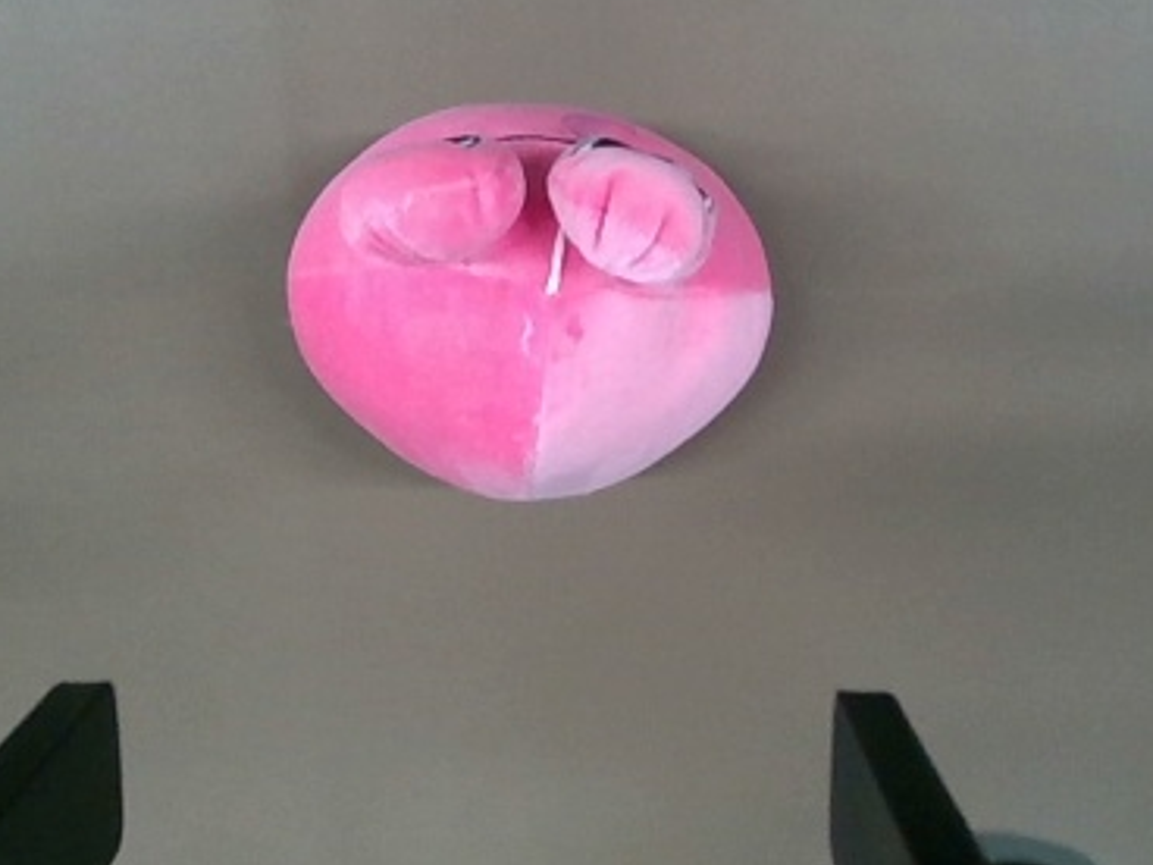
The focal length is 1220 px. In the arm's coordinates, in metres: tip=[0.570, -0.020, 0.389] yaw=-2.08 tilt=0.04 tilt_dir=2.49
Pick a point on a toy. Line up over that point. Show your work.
Toy: at (531, 289)
Going straight down, the gripper lands at: (532, 348)
Gap right in the picture ≈ -0.001 m
Gap up in the picture ≈ 0.020 m
Picture right, in the arm's axes = (cos(yaw), sin(yaw)) = (cos(-2.08), sin(-2.08)) = (-0.487, -0.873)
Picture up, in the arm's axes = (-sin(yaw), cos(yaw)) = (0.873, -0.487)
Move = gap right * picture right + gap up * picture up = -0.001 * (-0.487, -0.873) + 0.020 * (0.873, -0.487) = (0.018, -0.009) m
New position = tip + move = (0.570, -0.020) + (0.018, -0.009) = (0.588, -0.029) m
Length of the move = sqrt(0.018^2 + (-0.009)^2) = 0.02012 m
Lined up already (within 0.02 m)? 0.02012 >= 0.02, so no
